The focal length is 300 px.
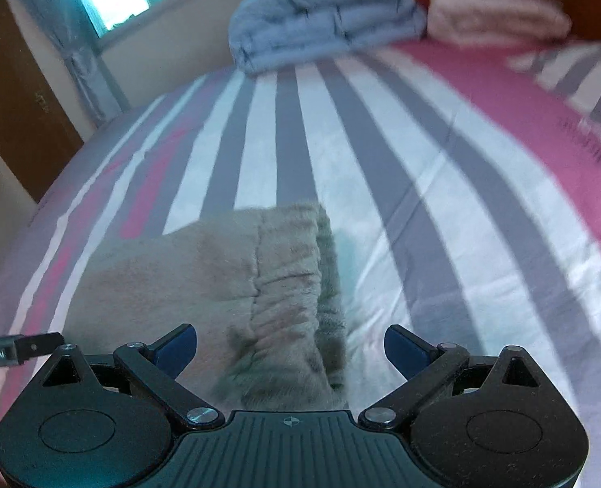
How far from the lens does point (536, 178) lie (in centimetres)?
25.8

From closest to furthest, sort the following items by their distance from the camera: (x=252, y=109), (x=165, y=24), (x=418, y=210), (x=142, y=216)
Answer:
(x=418, y=210) → (x=142, y=216) → (x=252, y=109) → (x=165, y=24)

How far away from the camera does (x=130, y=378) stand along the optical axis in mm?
69

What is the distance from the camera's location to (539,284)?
0.189 m

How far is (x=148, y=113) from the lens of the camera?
0.927 meters

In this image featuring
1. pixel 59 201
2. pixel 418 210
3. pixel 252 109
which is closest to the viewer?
pixel 418 210

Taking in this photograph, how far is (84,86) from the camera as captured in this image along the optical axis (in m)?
1.237

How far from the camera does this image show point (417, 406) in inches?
2.34

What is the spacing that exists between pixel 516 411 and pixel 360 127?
416mm

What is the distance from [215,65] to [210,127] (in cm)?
119.3

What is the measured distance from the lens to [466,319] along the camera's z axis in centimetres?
19.5

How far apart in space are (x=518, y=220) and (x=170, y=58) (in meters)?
1.813

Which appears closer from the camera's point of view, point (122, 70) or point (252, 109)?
point (252, 109)

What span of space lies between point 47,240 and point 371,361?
0.726 metres

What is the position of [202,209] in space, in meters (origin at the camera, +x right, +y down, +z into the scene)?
(-0.129, -0.046, 0.380)

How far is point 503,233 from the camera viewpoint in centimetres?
23.0

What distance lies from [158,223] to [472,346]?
397 mm

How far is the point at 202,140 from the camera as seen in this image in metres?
0.541

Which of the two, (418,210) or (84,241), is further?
(84,241)

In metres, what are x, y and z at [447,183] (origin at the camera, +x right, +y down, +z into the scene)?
(0.156, -0.066, 0.290)

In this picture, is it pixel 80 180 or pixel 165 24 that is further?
pixel 165 24

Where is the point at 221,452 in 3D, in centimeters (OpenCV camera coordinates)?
(-1.4, 3.8, 4.5)

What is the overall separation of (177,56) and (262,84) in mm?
1123
